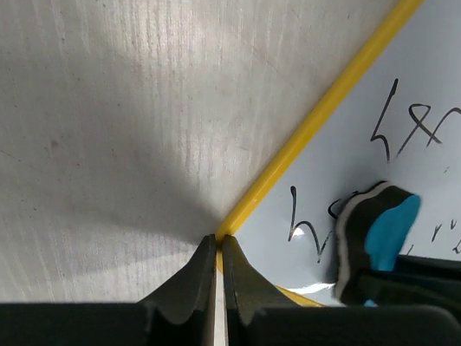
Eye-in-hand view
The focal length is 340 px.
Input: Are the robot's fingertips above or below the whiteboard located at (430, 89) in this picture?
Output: The robot's fingertips appear below the whiteboard located at (430, 89) in the picture.
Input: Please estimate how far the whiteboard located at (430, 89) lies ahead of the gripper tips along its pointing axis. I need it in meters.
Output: Around 0.054m forward.
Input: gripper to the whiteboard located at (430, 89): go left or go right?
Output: right
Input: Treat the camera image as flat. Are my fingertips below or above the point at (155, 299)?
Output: The fingertips appear above the point at (155, 299) in the camera image.
